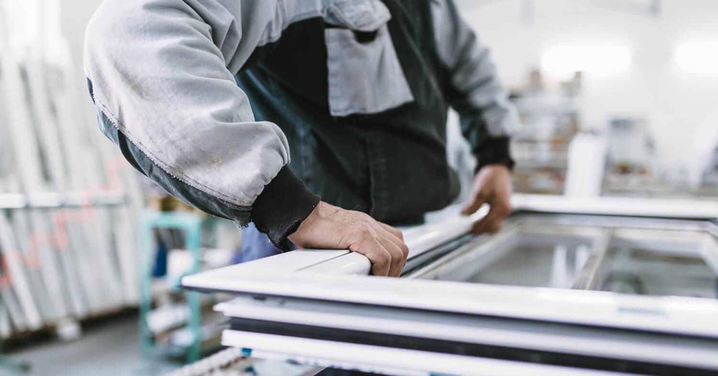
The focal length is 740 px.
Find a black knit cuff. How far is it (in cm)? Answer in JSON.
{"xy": [283, 207], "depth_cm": 97.3}
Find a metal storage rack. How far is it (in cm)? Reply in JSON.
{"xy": [146, 277], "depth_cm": 350.1}
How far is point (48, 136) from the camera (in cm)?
395.1
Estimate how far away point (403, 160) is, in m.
1.310
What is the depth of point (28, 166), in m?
3.825
